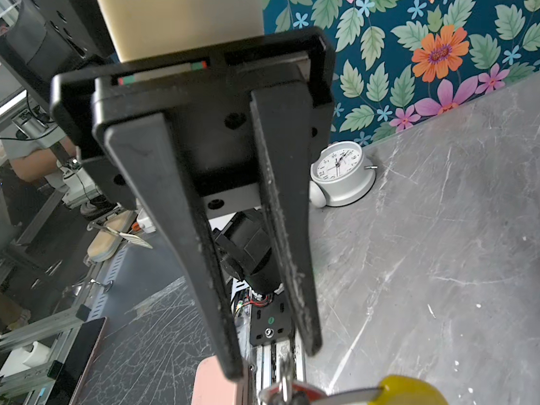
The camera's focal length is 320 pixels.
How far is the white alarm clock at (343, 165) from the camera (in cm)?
59.6
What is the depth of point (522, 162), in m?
0.471
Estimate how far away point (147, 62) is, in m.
0.112
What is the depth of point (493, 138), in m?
0.525
